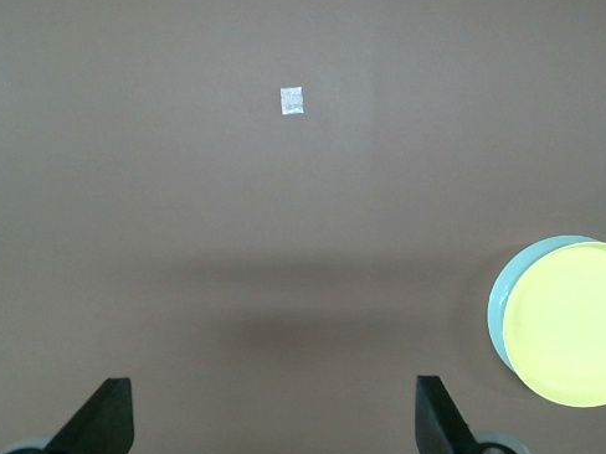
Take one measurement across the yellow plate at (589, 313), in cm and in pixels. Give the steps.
True size ≈ 18.4 cm
Edge pixels: (587, 242), (587, 406)
Apparent size = 406 - 242 = 164 px
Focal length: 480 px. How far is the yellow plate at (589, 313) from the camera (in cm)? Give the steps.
Distance from the camera = focal length × true size / apparent size = 480 × 18.4 / 164 = 53.9 cm
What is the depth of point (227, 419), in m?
0.572
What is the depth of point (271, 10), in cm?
53.2
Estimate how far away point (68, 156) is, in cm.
55.0
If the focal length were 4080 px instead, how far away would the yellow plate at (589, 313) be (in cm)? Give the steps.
Distance from the camera = focal length × true size / apparent size = 4080 × 18.4 / 164 = 457.8 cm
